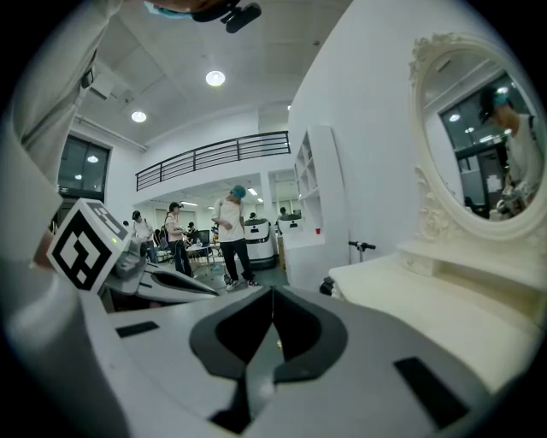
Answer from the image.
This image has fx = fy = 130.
(1) What's the depth to the spot at pixel [168, 178]?
[1] 16.5 metres
[2] 7.6 metres
[3] 1.6 metres
[4] 3.5 metres
Solution: 4
(2) What's the depth to the spot at pixel [280, 138]?
[1] 3.5 metres
[2] 7.7 metres
Solution: 1
(3) What's the depth to the spot at pixel [272, 153]?
[1] 2.3 metres
[2] 3.6 metres
Solution: 2
(4) What's the depth to the spot at pixel [276, 115]?
[1] 7.7 metres
[2] 3.6 metres
Solution: 2
(5) What's the depth to the spot at pixel [287, 277]?
[1] 1.9 metres
[2] 4.1 metres
[3] 0.9 metres
[4] 0.4 metres
Solution: 1
